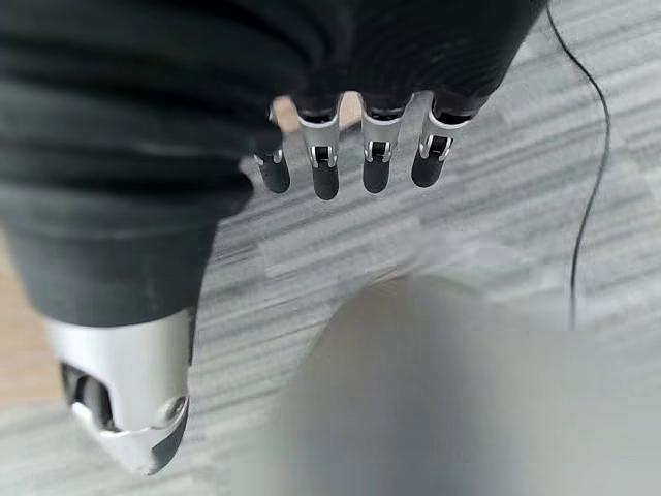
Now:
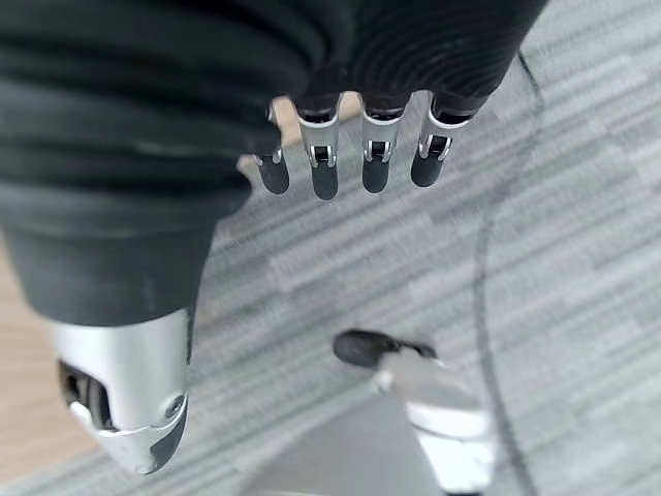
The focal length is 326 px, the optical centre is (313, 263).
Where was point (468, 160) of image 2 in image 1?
[466, 164]
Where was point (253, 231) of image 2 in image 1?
[246, 217]
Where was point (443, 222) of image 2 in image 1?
[432, 226]
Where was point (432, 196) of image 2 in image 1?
[424, 198]
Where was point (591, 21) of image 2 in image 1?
[624, 25]
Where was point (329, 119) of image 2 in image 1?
on the gripper
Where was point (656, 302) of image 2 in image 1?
[649, 334]
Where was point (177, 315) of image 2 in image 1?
on the gripper
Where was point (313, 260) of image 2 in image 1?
[299, 251]
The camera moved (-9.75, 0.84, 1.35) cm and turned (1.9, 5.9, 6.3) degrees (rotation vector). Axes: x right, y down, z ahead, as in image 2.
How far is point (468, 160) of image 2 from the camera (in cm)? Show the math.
Match in image 1: (466, 164)
Lens distortion: small
With the camera's turn undone = (466, 164) rotated by (-1.9, -5.9, -6.3) degrees = (415, 166)
Disparity in x = 415 - 468 = -53 px
Pixels from centre = 415 - 313 = 102 px
Depth = (focal length × move right - pixels from centre × move ahead) / disparity = (326 × (-9.75) - 102 × 1.35) / (-53) = (-3178.5 - 137.7) / (-53) = -3316.2 / (-53) = 62.6 cm
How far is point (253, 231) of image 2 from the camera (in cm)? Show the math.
Match in image 1: (246, 217)
Lens distortion: small
With the camera's turn undone = (246, 217) rotated by (-1.9, -5.9, -6.3) degrees = (206, 237)
Disparity in x = 206 - 253 = -47 px
Pixels from centre = 206 - 313 = -107 px
Depth = (focal length × move right - pixels from centre × move ahead) / disparity = (326 × (-9.75) - (-107) × 1.35) / (-47) = (-3178.5 - (-144.45)) / (-47) = -3034.05 / (-47) = 64.6 cm
